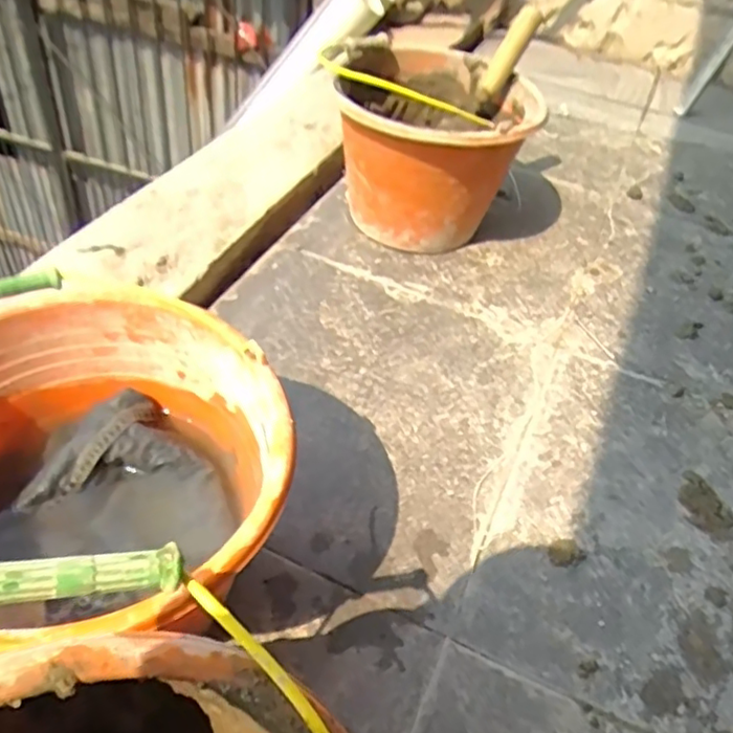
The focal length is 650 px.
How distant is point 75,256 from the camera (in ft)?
2.53

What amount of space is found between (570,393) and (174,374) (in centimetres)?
44.7

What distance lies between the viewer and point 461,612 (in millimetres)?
561

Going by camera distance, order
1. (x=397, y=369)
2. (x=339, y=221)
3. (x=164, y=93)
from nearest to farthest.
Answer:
(x=397, y=369), (x=339, y=221), (x=164, y=93)

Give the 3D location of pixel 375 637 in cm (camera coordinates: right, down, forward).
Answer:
(0.7, 22.6, 53.9)

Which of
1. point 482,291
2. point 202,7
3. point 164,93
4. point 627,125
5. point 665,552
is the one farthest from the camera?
point 164,93

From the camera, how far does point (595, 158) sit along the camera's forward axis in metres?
1.11

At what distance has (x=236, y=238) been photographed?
830 millimetres

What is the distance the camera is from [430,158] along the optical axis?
2.455 feet

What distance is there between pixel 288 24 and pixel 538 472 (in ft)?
6.14

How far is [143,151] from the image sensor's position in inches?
102.54

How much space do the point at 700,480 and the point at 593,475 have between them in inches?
4.48

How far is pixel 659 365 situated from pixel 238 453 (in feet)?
1.75

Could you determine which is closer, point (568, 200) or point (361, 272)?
point (361, 272)

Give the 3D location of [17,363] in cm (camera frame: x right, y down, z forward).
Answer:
(-27.6, -0.2, 51.1)

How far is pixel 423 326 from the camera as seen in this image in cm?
79.8

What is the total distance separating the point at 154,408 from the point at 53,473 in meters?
0.09

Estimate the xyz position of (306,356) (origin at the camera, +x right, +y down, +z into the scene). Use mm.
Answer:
(-70, -12, 750)

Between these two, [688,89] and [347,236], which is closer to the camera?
[347,236]

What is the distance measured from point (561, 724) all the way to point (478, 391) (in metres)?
0.34

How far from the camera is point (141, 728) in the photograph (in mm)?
408

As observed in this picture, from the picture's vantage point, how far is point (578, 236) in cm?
95.3

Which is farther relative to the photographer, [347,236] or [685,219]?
[685,219]
